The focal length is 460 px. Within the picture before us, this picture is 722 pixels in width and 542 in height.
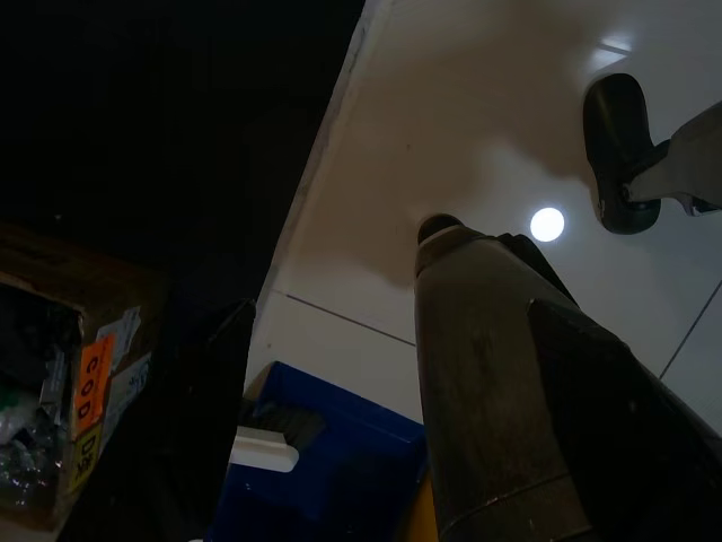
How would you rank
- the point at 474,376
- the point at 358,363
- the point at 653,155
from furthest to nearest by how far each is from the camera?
1. the point at 358,363
2. the point at 653,155
3. the point at 474,376

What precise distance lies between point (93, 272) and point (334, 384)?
14.05 inches

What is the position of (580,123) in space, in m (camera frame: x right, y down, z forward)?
(0.272, -0.184, 0.578)

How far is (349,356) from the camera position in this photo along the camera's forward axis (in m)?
0.675

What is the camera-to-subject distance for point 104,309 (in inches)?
19.42

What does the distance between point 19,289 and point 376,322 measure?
42.7cm

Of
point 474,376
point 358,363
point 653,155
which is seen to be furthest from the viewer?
point 358,363

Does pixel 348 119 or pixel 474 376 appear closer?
pixel 474 376

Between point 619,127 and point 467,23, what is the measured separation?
0.732 feet

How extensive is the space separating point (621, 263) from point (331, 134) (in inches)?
16.45

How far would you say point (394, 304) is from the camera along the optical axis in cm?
65.1

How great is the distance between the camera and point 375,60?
57.7cm

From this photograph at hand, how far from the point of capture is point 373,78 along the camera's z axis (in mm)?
582

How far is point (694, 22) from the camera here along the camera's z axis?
534 millimetres

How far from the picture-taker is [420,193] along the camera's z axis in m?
0.610

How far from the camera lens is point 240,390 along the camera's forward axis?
0.332 feet

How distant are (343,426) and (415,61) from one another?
1.737 feet

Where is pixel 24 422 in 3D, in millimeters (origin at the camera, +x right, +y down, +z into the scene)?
(-388, 174, 521)

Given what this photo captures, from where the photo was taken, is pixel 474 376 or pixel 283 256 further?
pixel 283 256

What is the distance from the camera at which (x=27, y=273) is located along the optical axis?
502mm

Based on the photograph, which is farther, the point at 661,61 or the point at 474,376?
the point at 661,61

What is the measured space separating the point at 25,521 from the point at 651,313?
2.629ft

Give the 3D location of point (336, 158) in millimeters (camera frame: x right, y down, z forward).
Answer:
(-37, -146, 606)
